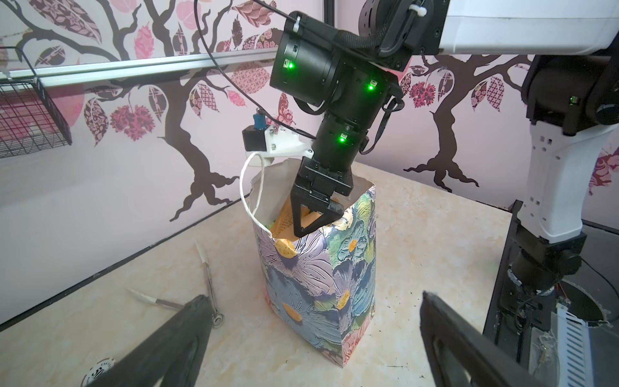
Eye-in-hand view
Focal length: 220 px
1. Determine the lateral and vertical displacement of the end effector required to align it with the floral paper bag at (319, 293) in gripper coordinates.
right by 1.0 cm / down by 15.6 cm
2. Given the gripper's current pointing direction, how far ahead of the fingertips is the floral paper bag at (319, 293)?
12.9 cm
